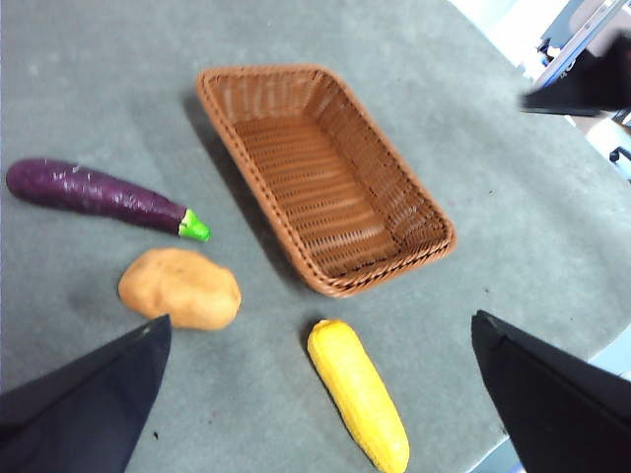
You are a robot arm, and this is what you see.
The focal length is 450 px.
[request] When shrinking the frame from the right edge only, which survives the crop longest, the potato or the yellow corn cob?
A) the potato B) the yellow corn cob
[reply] A) the potato
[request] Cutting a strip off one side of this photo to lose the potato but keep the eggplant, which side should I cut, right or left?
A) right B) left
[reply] A) right
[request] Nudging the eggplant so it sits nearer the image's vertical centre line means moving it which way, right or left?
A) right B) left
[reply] A) right
